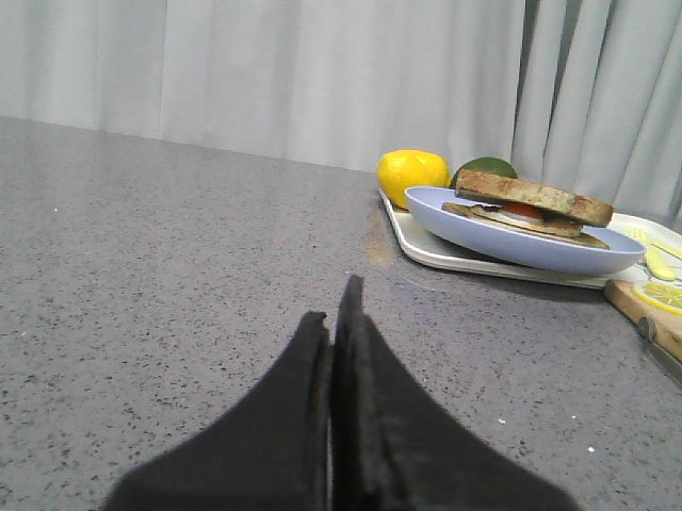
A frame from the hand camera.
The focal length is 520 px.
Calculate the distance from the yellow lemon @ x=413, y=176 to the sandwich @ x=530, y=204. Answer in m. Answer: 0.152 meters.
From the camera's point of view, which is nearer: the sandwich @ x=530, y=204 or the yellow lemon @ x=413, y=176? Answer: The sandwich.
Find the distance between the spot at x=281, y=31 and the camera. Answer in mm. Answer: 728 millimeters.
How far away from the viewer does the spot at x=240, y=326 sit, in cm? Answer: 31.8 centimeters.
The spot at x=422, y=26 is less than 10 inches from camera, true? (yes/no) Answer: No.
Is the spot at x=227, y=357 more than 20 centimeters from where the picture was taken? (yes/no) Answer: Yes.
